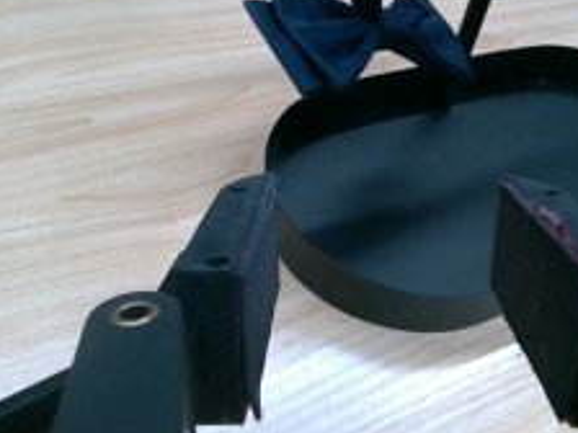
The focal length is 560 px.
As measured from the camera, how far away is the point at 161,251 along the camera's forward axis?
270 mm

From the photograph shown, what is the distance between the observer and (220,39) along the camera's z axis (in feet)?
1.295

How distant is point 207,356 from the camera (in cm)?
7.8

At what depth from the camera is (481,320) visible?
0.254 metres

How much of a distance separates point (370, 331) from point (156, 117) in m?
0.178

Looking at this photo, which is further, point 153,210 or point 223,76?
point 223,76

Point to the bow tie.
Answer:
(354, 32)

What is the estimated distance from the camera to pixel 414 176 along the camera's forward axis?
0.315 meters

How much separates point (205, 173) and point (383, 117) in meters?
0.118

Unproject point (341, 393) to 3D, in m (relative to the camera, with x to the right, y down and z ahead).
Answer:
(0.022, 0.072, 0.230)

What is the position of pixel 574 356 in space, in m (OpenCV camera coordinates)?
(0.038, 0.019, 0.073)

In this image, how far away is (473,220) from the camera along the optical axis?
0.297 m

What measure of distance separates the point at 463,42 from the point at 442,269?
138mm

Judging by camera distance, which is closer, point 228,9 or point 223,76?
point 223,76

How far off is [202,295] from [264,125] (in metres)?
0.271

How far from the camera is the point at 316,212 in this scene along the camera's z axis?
29.0 centimetres

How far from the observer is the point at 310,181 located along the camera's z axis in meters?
0.304
